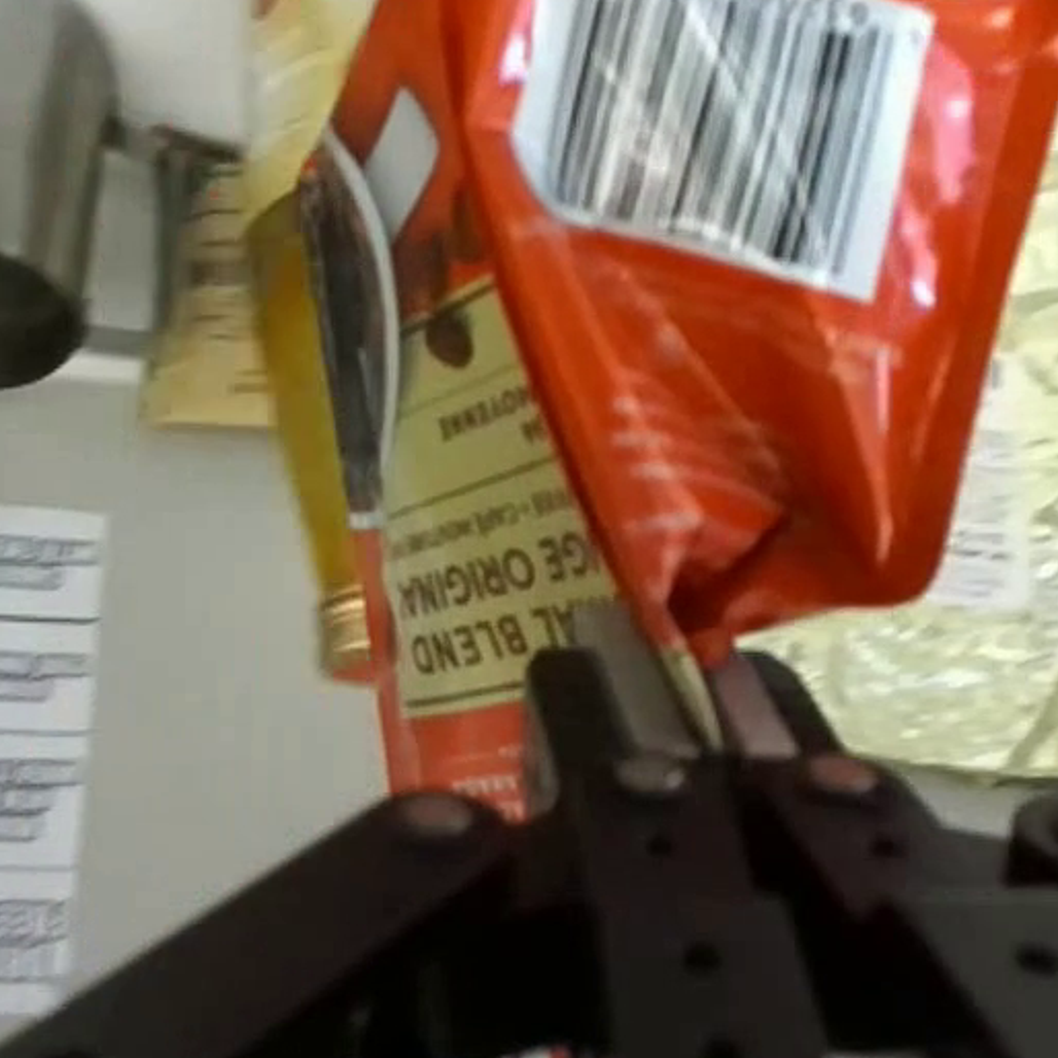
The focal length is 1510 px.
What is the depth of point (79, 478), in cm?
58.2
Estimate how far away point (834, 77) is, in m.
0.145
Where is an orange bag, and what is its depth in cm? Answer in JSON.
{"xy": [672, 171], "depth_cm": 14.8}
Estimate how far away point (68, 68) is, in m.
0.547
